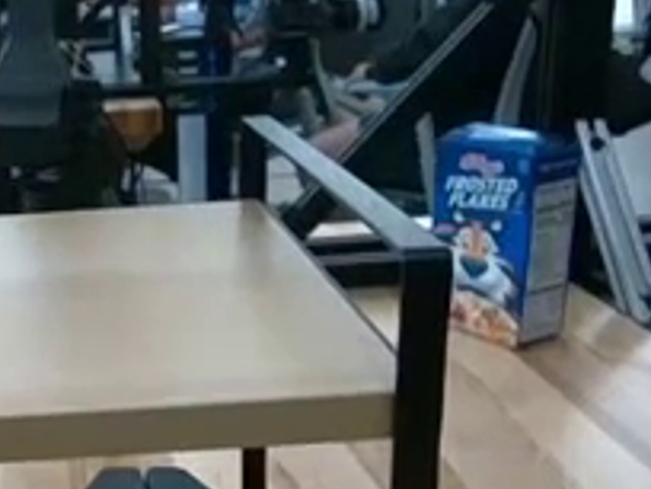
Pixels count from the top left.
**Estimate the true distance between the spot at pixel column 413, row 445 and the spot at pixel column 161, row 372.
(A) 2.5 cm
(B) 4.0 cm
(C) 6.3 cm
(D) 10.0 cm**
C

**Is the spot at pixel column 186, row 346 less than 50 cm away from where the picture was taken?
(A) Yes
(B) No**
A

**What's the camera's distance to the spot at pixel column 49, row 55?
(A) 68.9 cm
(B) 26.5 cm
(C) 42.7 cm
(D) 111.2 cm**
A

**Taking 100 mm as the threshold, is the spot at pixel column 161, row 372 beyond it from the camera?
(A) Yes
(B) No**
A

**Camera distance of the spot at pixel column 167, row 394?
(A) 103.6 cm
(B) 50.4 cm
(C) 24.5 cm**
C

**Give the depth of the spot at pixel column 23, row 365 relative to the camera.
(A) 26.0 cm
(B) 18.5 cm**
A

